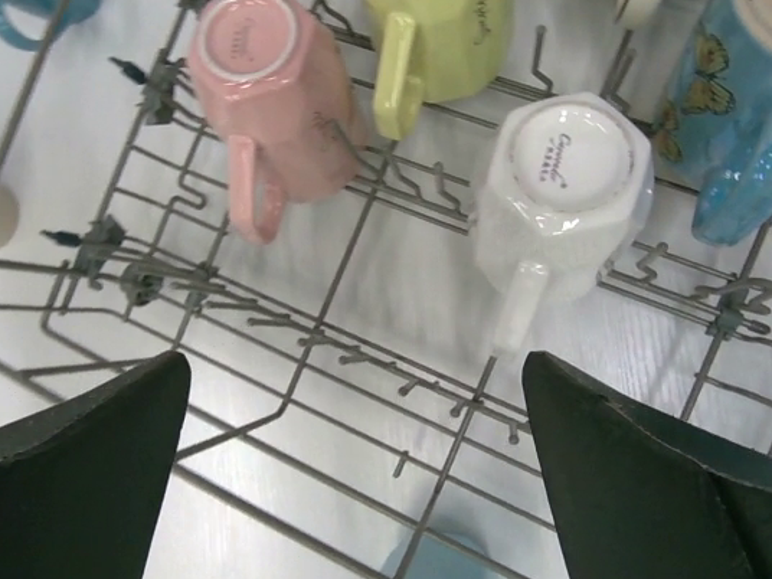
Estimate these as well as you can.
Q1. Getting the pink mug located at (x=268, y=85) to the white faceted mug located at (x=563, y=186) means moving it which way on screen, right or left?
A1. right

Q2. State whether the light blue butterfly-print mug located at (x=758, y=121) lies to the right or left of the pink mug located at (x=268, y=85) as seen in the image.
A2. right

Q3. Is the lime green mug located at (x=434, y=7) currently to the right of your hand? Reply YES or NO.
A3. YES

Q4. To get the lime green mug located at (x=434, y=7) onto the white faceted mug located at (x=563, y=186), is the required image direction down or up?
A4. down

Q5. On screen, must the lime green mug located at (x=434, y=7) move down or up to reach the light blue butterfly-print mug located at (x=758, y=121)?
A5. down

